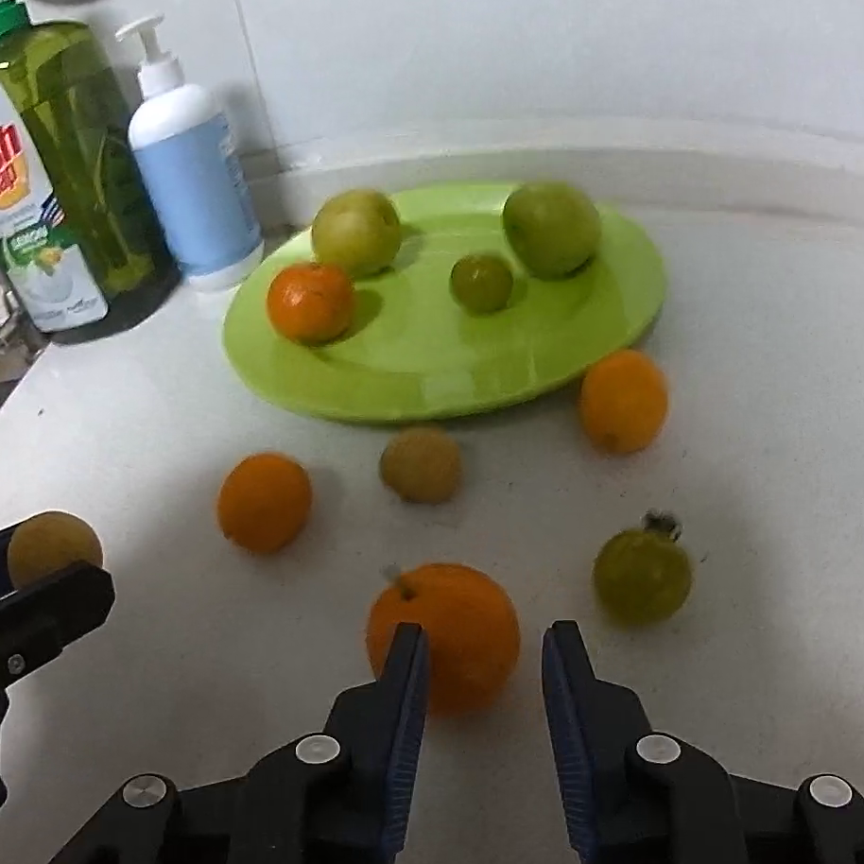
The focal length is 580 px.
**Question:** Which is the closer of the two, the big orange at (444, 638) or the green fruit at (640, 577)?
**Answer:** big orange

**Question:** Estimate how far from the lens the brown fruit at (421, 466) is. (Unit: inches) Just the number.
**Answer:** 7.5

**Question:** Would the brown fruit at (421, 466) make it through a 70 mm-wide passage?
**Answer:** yes

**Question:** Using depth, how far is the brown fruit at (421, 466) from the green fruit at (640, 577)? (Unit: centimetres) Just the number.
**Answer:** 8.0

